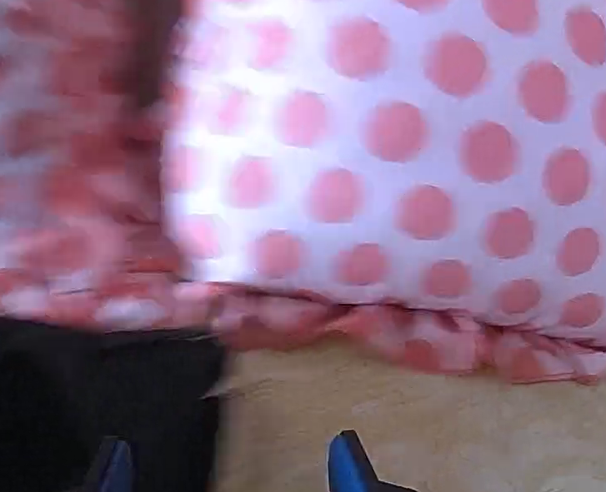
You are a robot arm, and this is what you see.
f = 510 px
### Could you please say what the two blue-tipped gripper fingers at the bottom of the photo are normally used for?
Grasping and holding objects

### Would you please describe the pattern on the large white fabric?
It has pink polka dots arranged in rows on a white background.

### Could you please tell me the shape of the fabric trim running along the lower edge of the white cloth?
Wavy and ruffled

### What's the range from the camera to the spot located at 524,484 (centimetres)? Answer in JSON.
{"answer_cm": 20.7}

